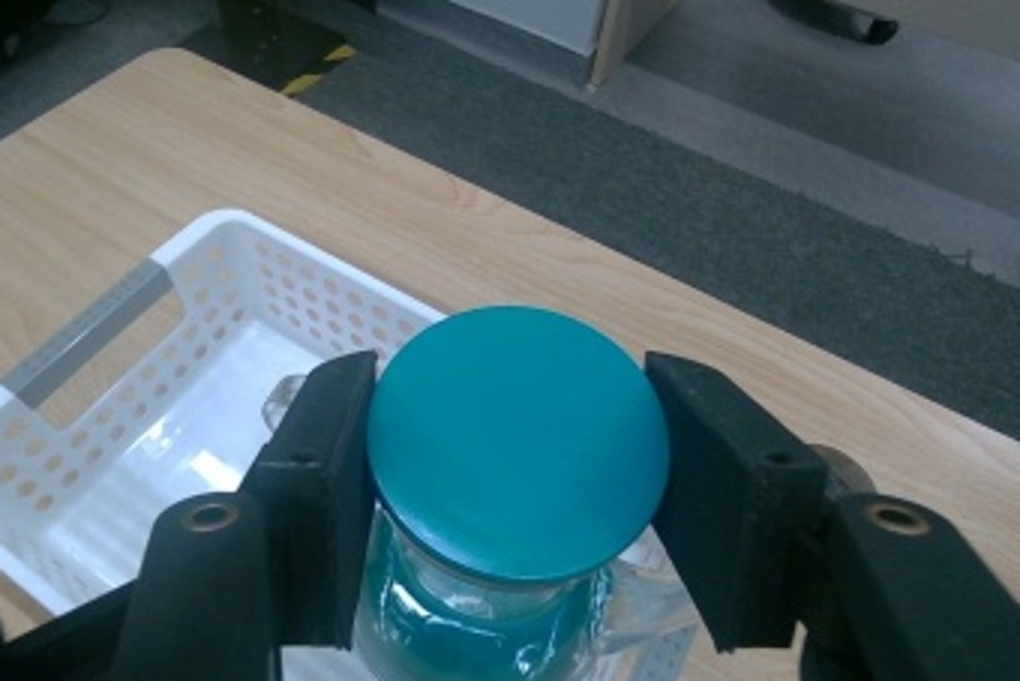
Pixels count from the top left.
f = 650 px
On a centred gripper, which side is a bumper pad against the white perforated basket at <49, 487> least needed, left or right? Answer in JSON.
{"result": "right"}
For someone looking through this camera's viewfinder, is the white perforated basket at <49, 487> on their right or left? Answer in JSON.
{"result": "left"}
